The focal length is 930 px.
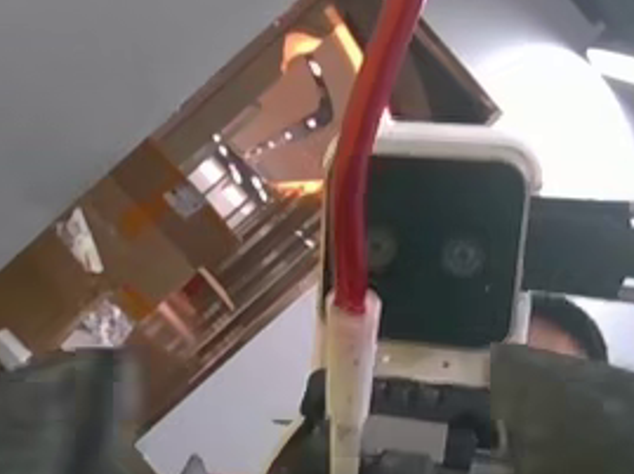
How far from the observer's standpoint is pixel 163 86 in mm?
1046

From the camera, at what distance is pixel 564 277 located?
7.54 inches

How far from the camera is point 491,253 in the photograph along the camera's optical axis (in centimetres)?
18.9

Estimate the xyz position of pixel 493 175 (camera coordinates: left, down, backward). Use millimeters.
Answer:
(-34, -11, -186)

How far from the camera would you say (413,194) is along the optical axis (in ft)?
0.626

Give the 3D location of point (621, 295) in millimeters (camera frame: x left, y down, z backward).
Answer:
(-60, 12, -190)

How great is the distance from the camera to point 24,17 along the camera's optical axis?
86.0cm

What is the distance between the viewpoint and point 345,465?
5.82 inches

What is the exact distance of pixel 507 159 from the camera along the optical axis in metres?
0.186

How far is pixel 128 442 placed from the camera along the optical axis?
0.081 meters

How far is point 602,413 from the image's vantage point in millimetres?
82

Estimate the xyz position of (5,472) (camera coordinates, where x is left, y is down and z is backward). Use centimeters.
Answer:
(2.4, 1.8, -6.7)
